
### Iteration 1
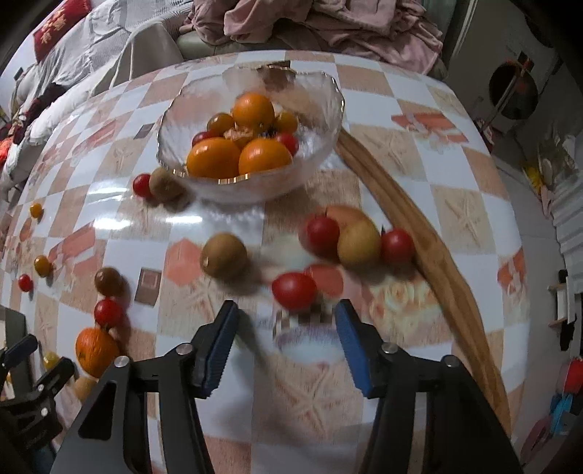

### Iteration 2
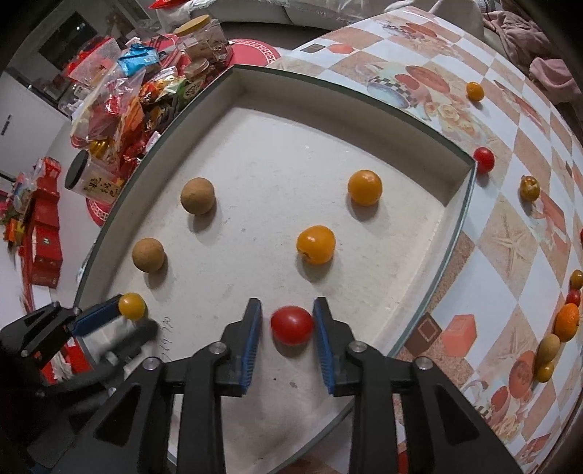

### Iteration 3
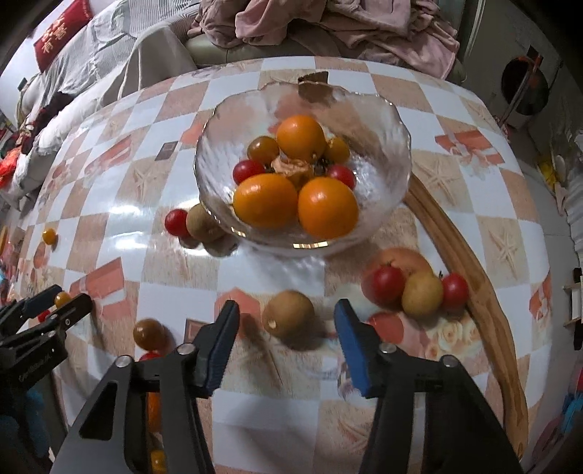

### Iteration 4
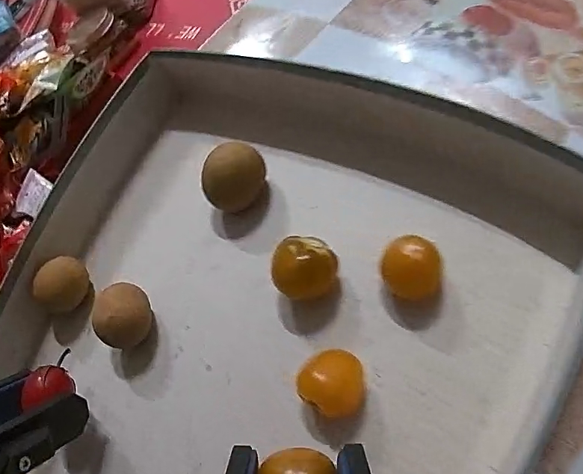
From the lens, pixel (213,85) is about 0.207 m away.
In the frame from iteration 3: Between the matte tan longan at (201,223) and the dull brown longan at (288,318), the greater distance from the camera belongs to the matte tan longan.
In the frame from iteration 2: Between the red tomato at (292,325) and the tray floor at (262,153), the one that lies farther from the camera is the tray floor.
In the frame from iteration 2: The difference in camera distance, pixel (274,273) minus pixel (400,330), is 0.039 m.
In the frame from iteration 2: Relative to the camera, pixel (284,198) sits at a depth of 0.144 m.
